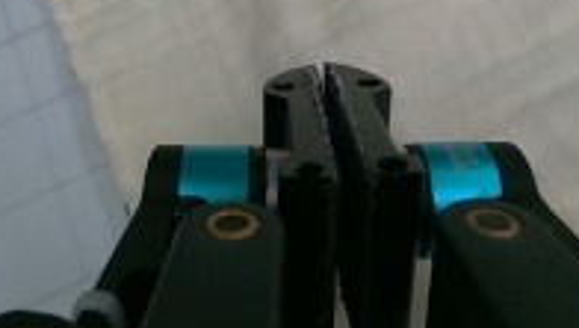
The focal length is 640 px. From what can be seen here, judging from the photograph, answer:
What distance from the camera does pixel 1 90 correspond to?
13.3cm

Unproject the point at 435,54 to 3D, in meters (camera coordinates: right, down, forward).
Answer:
(0.029, -0.022, 0.127)

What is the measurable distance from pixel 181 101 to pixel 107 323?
67mm

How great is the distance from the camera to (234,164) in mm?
86

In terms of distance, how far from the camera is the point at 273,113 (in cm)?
9.6

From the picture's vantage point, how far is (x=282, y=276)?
6.4cm

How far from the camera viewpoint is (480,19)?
0.423 ft

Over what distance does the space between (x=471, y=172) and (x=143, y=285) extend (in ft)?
0.138

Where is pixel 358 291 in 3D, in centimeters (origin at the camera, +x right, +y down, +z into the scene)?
(0.9, 1.6, 8.4)

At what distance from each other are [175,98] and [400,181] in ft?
0.209

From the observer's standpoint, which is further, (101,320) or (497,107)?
(497,107)

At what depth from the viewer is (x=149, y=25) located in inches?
5.35

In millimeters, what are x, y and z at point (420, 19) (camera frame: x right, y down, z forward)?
(27, -30, 130)

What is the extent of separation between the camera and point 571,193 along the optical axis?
114 mm

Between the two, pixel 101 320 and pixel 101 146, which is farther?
pixel 101 146

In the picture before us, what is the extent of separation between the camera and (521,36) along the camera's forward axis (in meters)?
0.127

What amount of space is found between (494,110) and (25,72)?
9.6 cm

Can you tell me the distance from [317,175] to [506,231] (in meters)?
0.022

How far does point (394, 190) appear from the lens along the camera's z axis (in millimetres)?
78

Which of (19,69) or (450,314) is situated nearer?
(450,314)

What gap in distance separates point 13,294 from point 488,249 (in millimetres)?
87
